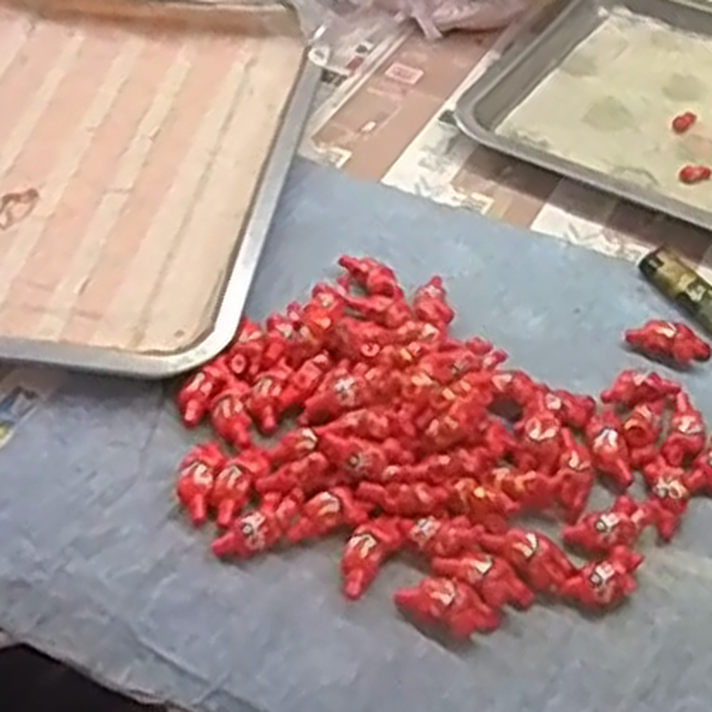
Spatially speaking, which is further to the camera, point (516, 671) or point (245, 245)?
point (245, 245)

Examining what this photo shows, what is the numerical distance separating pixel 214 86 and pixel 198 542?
0.320 m

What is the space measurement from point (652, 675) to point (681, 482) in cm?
8.7

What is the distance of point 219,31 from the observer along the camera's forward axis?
71.7 cm

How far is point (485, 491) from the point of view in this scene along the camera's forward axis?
1.573 ft

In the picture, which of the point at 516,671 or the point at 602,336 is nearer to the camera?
the point at 516,671

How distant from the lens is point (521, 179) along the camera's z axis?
62.8cm

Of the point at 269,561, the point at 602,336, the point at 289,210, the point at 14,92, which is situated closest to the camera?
the point at 269,561

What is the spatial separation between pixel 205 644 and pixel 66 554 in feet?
0.254

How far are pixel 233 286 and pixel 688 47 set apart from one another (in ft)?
1.171

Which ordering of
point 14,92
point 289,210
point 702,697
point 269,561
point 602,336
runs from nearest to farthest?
point 702,697, point 269,561, point 602,336, point 289,210, point 14,92

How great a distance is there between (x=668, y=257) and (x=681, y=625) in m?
0.201

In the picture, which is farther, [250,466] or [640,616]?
[250,466]

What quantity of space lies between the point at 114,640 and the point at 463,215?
28.8cm

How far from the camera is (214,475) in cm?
50.4

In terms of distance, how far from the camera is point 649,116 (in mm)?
657

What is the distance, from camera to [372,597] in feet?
1.550

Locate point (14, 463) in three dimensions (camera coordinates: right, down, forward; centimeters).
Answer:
(-15.6, 4.8, 53.3)

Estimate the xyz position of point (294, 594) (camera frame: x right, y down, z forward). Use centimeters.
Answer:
(-2.4, 9.9, 47.7)

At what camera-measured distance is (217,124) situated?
2.185 ft

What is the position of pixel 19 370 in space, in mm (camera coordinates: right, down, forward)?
(-165, 5, 564)

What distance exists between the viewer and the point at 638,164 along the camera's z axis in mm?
629

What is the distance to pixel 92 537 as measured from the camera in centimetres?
50.4
